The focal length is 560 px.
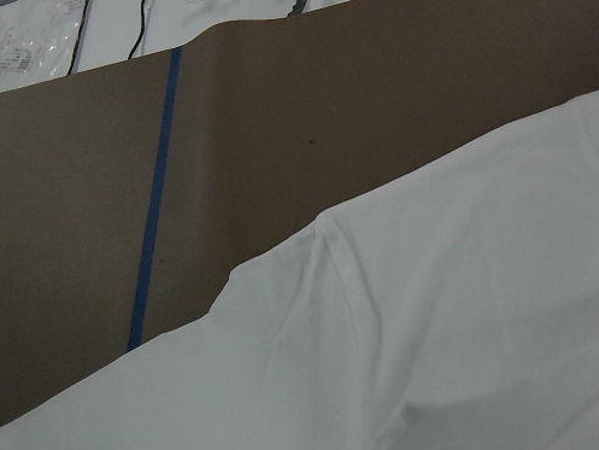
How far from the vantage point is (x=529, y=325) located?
0.282 m

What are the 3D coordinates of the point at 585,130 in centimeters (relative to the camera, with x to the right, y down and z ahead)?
(15.8, -5.2, 31.1)

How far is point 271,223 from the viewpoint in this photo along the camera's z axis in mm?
364

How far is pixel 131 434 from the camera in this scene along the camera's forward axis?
334 millimetres

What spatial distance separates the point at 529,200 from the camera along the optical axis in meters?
0.308

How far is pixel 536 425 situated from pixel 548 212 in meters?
0.111

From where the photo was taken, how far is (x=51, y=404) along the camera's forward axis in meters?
0.362

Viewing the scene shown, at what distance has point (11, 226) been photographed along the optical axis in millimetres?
447

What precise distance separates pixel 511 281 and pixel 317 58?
211mm

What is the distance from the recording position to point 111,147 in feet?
1.457

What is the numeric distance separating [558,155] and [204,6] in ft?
1.516

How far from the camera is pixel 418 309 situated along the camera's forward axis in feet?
0.999

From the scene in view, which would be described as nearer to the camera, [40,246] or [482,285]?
[482,285]

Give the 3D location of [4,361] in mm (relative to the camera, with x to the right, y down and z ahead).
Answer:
(-210, 97, 391)

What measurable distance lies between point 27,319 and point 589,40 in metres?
0.416

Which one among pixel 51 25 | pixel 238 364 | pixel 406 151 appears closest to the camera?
pixel 238 364

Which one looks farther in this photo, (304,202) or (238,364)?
(304,202)

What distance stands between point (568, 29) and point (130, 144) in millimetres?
316

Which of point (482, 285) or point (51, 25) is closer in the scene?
point (482, 285)

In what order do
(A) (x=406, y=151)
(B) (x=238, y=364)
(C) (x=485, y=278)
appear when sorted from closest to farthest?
(C) (x=485, y=278), (B) (x=238, y=364), (A) (x=406, y=151)

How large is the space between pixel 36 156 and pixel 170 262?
18.5 cm

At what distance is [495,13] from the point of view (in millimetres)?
366

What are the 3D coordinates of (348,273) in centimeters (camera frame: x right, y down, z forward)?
(2.9, 2.8, 32.7)
